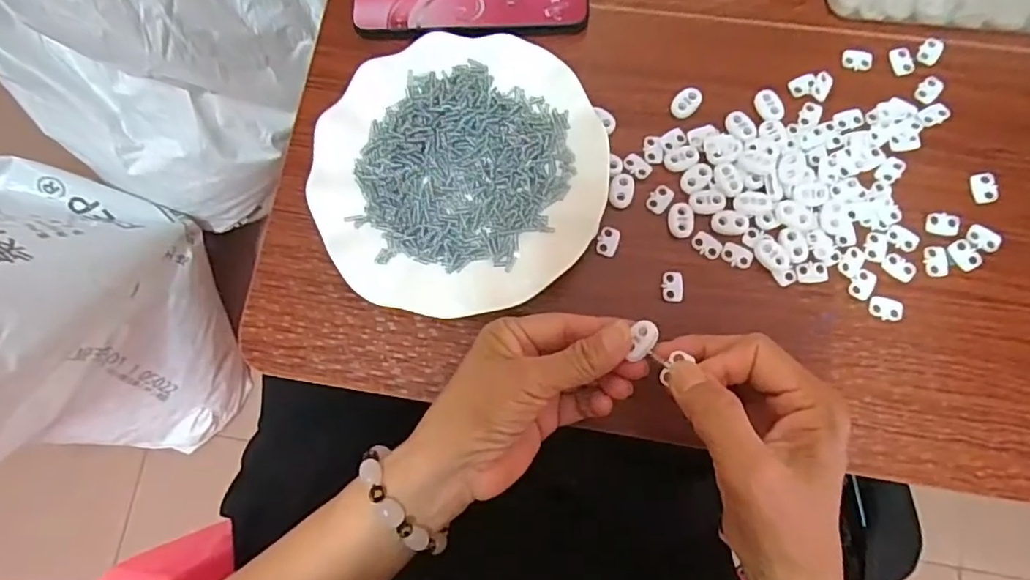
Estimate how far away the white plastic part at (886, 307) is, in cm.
34.8
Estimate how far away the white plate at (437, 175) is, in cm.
36.6
